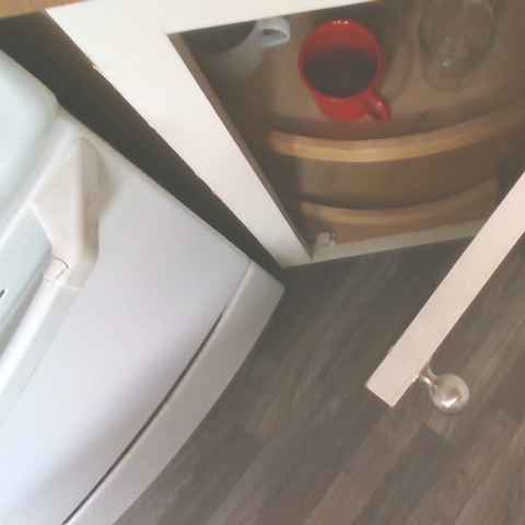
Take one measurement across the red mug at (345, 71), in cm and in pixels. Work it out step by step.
Actual span ≈ 8.5 cm
Edge pixels: (302, 78), (382, 67)
Span in the image = √((382 - 302)² + (78 - 67)²) = 81 px
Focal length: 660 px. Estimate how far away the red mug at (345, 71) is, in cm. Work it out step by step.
Distance = focal length × actual span / span in the image = 660 × 8.5 / 81 = 69.3 cm
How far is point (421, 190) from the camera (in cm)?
107.8
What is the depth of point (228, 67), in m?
0.722
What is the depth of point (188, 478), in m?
1.132
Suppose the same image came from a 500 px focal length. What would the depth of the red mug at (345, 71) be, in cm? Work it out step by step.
Distance = focal length × actual span / span in the image = 500 × 8.5 / 81 = 52.5 cm
